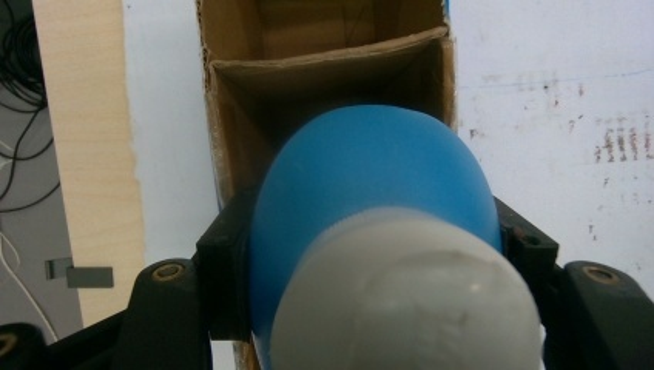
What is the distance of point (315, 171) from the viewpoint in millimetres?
70

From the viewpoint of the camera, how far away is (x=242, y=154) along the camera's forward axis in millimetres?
167

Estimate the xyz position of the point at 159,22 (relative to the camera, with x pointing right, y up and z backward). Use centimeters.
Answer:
(-14.9, 14.5, -29.6)

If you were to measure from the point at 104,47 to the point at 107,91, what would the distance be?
0.040m

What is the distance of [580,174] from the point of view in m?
0.303

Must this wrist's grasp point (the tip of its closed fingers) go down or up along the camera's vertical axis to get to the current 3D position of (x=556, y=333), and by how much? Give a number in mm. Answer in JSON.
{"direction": "down", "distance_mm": 23}

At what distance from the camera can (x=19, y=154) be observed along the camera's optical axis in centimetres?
97.7

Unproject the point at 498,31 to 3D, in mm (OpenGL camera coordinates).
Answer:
(150, 135, -291)

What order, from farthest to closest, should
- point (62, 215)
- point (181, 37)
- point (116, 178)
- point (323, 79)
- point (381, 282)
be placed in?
point (62, 215) > point (116, 178) > point (181, 37) > point (323, 79) > point (381, 282)

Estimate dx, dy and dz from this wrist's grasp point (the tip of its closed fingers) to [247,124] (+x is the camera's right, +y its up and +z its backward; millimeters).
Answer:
(-54, 41, -71)

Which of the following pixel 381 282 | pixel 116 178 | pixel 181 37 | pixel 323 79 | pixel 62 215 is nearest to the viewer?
pixel 381 282

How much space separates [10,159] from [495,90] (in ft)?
4.203

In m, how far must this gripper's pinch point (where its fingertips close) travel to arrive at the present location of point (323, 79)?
0.086

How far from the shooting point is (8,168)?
0.982m

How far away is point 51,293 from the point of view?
1.021m

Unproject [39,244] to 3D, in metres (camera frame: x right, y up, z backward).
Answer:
(-0.873, -0.178, -1.006)

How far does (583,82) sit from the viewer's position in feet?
0.970

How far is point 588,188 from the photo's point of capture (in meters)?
0.305

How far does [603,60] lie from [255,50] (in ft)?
0.990

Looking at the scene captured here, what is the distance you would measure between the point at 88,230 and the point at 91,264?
3.4 cm

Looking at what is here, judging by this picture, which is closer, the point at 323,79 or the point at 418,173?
the point at 418,173

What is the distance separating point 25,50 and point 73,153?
925 mm

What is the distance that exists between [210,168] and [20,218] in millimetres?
1074

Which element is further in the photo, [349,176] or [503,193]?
[503,193]

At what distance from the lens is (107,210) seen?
0.322 metres

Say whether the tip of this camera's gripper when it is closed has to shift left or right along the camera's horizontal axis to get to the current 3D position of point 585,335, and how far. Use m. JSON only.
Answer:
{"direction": "right", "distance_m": 0.034}

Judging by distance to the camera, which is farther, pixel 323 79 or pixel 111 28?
pixel 111 28
